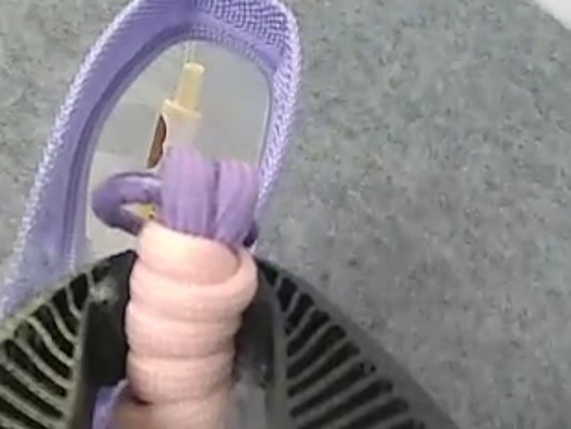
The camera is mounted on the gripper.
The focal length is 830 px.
### Distance of pixel column 241, row 272 relative to pixel column 63, row 400? Report lengths in centimeters. Just the number.
3.3

### Which is nearer in depth, pixel column 241, row 272 or pixel column 63, row 400?
pixel column 63, row 400

### How far back from the lens is pixel column 78, row 409? Report lengths in centimeters. Just the number.
10.3

